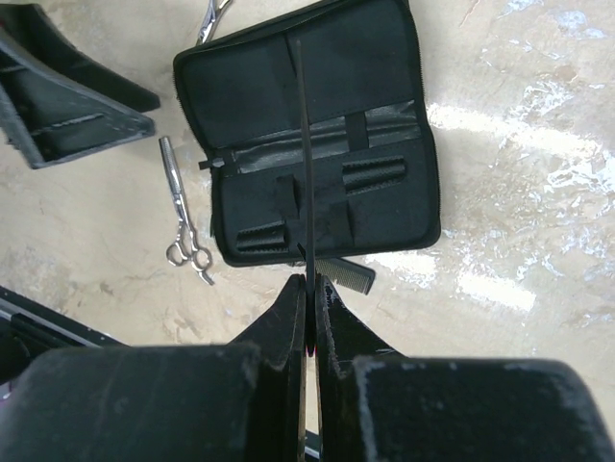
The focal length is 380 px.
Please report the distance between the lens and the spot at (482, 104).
I'd estimate 0.300 meters.
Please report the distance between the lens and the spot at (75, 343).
I'd estimate 0.534 meters.
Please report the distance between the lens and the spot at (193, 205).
I'd estimate 0.414 meters.
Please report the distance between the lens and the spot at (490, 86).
I'd estimate 0.296 meters.
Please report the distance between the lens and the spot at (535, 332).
I'd estimate 0.327 meters.
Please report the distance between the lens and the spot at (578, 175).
I'd estimate 0.290 meters.
